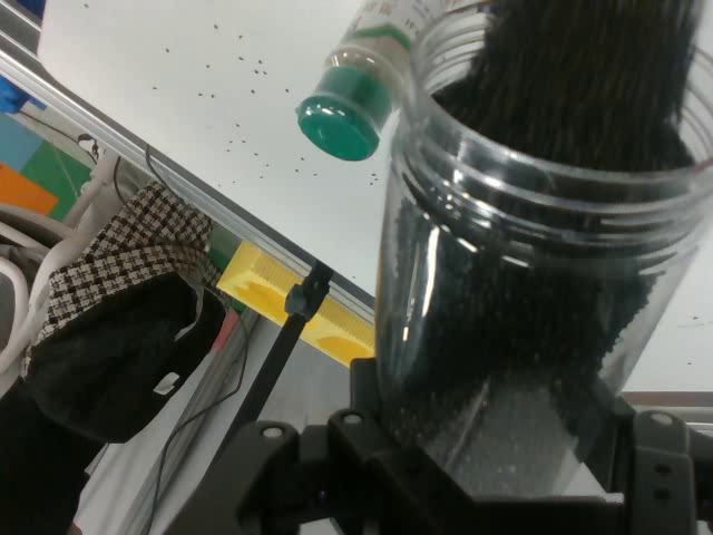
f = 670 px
range offset the point at (80,133) behind the point at (121,338):
100.3 cm
Distance (the point at (250,258), the point at (80,133)):
153.9 cm
the point at (15,261) distance from lens:
126.6 cm
depth reading for the point at (290,310):
71.4 cm
distance camera to the point at (38,173):
241.4 cm
estimated depth of the point at (250,258):
90.4 cm
